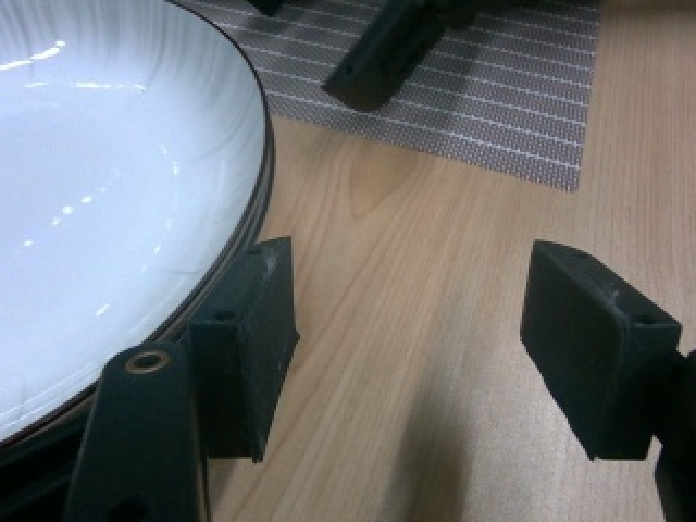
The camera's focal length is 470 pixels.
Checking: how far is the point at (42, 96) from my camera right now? ~0.181 metres
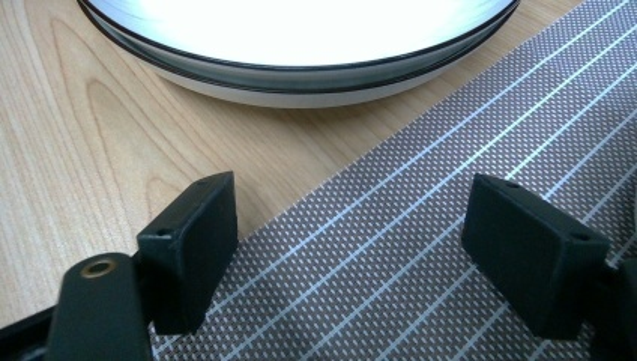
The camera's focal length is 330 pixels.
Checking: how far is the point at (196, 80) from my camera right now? ~0.093 metres
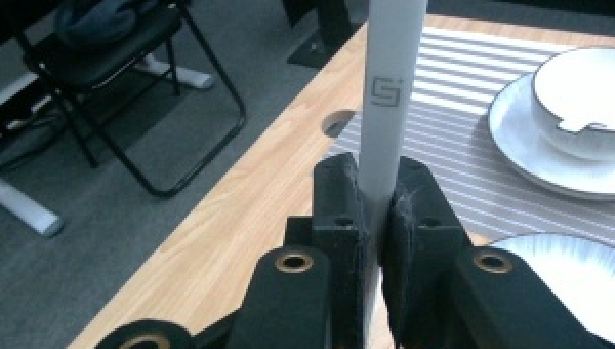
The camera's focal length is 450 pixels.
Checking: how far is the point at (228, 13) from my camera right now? ~2.145 metres
